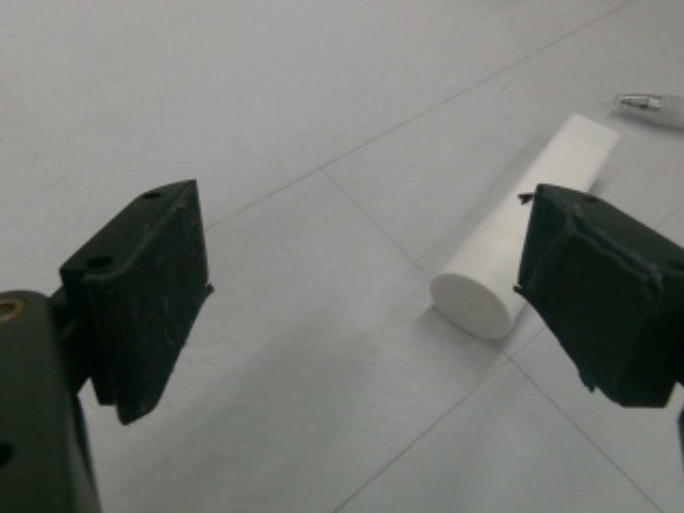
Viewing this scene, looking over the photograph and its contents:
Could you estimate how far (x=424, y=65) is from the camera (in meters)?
0.21

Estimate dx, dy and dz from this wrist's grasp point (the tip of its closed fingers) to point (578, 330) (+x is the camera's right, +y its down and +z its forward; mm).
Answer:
(41, 18, -21)

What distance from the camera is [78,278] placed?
0.07 meters

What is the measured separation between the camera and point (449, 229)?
6.35 inches

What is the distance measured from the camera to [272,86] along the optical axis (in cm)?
19.9

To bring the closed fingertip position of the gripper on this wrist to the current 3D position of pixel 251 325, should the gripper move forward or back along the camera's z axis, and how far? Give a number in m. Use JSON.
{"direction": "forward", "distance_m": 0.031}

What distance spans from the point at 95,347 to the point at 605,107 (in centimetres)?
21.2

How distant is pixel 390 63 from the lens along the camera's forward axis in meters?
0.21

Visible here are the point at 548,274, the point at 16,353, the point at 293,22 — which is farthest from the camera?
the point at 293,22

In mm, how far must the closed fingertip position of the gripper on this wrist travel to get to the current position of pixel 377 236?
52

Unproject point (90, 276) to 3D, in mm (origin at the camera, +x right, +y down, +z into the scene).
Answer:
(-38, 3, 70)

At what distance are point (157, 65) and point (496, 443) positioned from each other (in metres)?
0.20

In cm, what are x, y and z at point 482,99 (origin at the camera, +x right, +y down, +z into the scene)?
(6.0, -6.7, 19.9)

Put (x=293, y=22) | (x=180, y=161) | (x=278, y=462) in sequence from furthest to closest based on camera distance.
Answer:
(x=293, y=22), (x=180, y=161), (x=278, y=462)

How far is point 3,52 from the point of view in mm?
204

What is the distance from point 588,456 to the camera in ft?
0.40

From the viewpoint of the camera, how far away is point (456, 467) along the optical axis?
120 millimetres

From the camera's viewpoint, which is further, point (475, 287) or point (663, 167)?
point (663, 167)

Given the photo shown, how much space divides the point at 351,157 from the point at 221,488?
12.0 cm

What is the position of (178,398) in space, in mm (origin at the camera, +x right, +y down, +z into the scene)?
(-45, 39, 126)

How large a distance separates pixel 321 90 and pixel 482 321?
12.2 cm

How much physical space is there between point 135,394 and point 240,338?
6.0 centimetres

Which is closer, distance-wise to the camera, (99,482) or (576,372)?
(99,482)

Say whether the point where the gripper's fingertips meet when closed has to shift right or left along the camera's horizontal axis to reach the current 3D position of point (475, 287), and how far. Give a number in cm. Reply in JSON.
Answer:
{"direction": "right", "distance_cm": 3.3}

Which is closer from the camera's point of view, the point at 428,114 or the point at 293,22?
the point at 428,114

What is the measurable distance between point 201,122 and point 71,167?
0.168 ft

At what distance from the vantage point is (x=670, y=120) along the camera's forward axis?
19.1cm
